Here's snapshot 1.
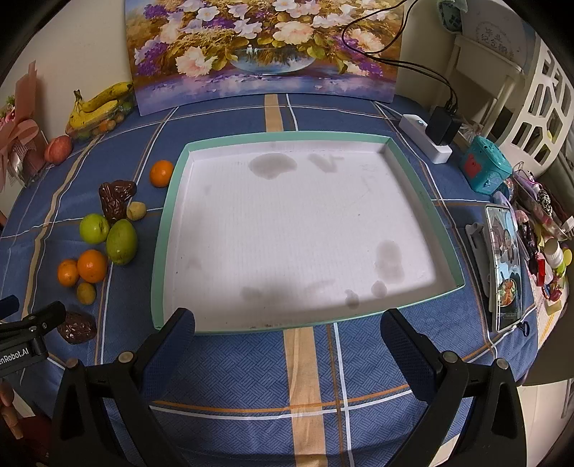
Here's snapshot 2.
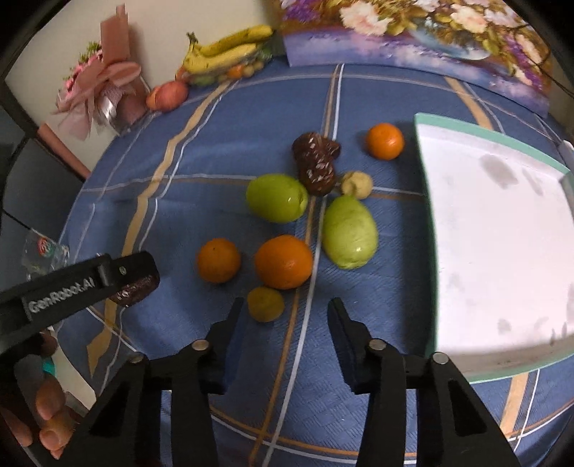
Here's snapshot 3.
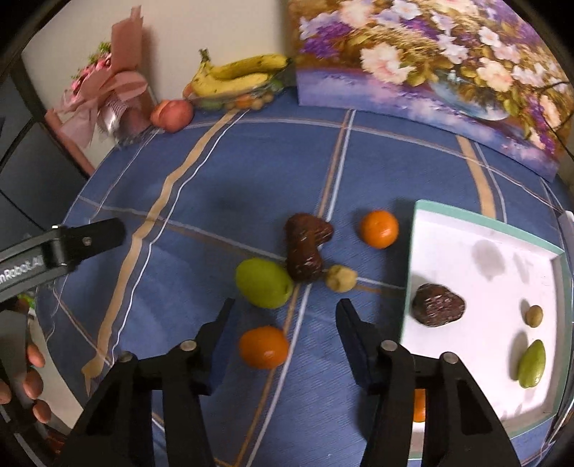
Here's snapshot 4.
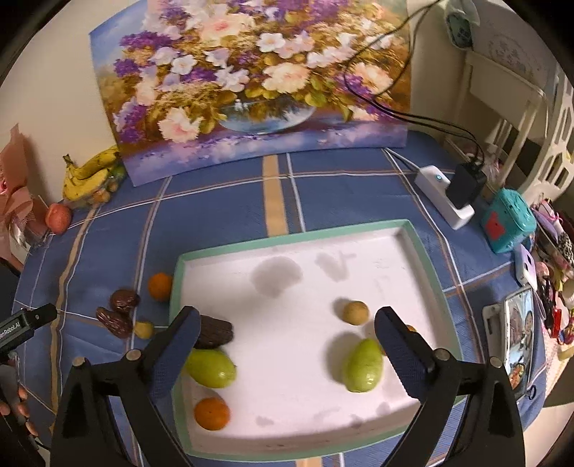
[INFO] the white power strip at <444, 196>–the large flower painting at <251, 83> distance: 0.358 m
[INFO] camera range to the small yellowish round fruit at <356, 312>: 0.202 m
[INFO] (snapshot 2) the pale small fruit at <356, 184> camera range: 0.160 m
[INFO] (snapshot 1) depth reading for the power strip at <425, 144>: 0.303 m
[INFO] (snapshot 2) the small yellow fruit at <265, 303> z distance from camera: 0.141 m
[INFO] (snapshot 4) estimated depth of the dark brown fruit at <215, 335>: 0.197 m
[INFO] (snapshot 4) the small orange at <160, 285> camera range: 0.229 m
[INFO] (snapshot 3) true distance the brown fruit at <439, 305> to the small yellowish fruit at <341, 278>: 0.085 m
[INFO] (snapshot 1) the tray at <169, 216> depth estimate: 0.202 m
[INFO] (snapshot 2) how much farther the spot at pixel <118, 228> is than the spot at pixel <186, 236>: 0.044 m
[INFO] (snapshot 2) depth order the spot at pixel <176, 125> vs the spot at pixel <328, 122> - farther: the spot at pixel <176, 125>
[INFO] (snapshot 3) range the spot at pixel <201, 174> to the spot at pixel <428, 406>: 0.337 m
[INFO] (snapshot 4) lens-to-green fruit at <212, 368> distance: 0.168 m
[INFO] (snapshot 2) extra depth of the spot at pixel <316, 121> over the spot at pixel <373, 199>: 0.053 m
